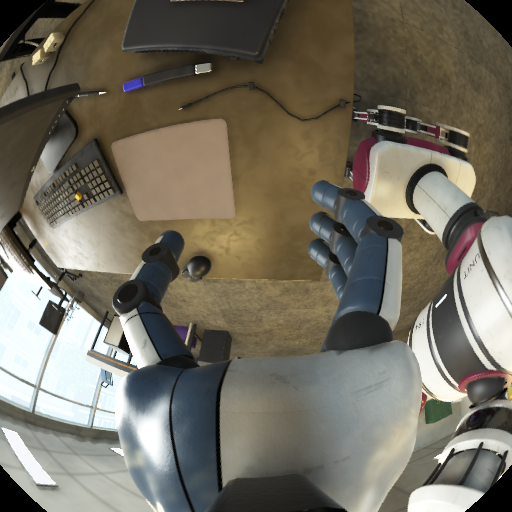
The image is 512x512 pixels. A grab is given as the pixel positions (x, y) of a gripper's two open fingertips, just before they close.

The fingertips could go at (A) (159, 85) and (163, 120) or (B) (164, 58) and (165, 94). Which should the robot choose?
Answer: B

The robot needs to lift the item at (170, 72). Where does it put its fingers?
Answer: [[165, 64], [167, 87]]

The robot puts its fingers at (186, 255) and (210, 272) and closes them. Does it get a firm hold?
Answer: Yes

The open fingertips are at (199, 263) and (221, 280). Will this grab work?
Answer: No

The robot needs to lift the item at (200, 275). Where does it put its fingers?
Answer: [[182, 265], [213, 267]]

